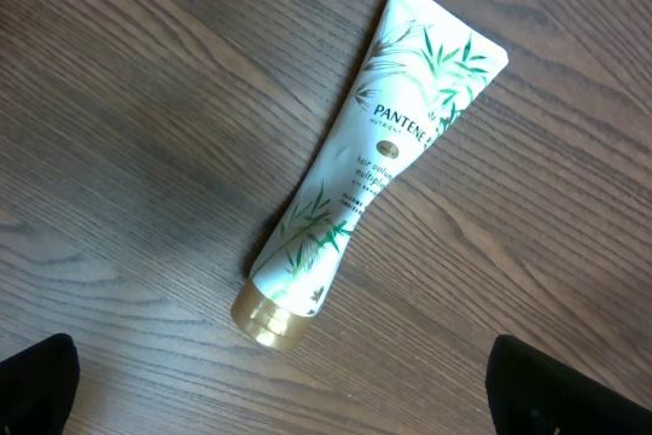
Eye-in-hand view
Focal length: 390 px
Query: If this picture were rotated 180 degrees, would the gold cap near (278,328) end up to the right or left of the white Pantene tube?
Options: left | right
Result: right
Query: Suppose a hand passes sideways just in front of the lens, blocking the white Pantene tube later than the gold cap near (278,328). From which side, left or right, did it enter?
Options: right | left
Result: left
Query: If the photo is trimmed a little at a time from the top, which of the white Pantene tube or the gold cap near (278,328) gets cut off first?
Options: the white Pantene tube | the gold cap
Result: the white Pantene tube
